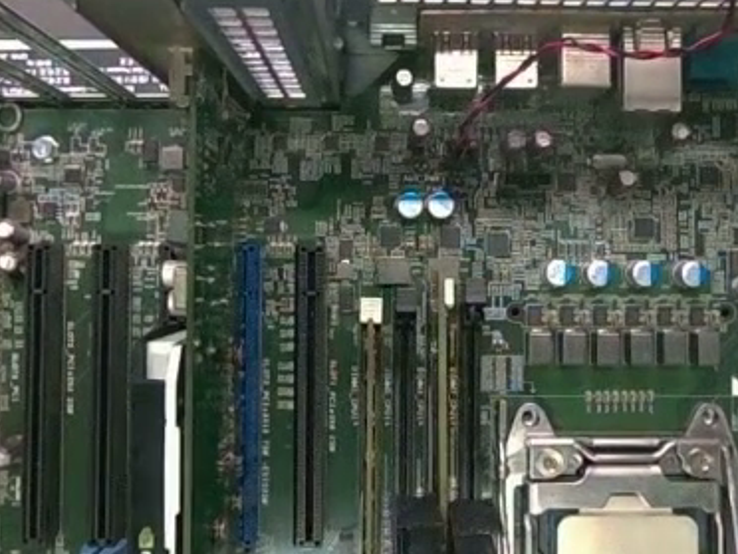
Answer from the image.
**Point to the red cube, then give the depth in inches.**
This photo doesn't show any red cube.

